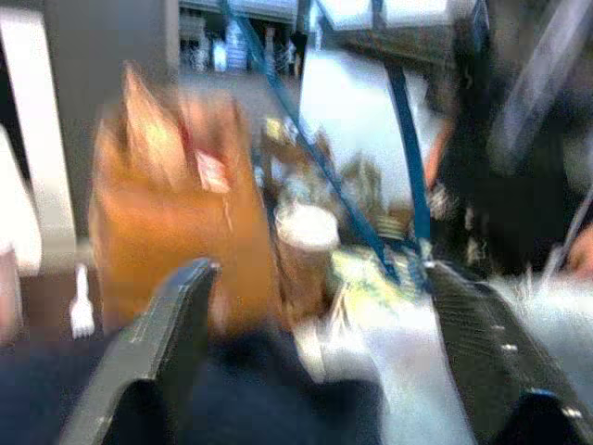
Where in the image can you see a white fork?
[82,310]

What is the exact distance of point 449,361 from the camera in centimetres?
9.8

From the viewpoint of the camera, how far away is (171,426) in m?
0.08

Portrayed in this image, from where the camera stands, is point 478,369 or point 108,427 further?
point 478,369

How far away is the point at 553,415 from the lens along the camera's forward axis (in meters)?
0.06

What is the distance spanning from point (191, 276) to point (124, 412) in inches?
1.37

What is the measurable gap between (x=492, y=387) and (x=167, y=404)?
0.06m

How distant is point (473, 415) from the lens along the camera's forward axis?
82mm

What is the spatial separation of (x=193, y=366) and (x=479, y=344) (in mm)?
65

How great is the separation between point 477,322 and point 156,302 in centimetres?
7.0

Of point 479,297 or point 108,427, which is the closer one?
point 108,427

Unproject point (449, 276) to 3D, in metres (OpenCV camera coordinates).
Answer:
(0.039, 0.015, 0.100)

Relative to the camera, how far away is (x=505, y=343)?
0.243 feet

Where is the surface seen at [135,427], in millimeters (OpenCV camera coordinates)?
(-30, 37, 67)

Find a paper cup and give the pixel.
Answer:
[306, 231]

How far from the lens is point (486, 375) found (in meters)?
0.08

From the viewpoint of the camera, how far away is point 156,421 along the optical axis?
0.07m

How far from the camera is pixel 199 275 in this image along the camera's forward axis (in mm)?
95
